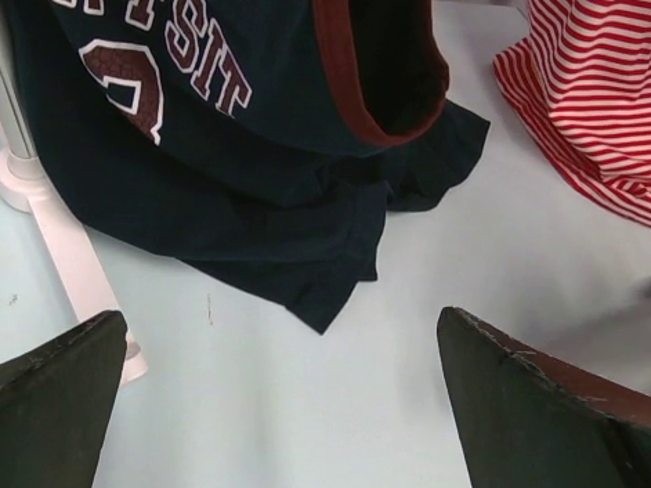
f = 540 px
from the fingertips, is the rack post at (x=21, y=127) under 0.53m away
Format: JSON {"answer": true}
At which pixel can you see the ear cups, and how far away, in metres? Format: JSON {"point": null, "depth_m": null}
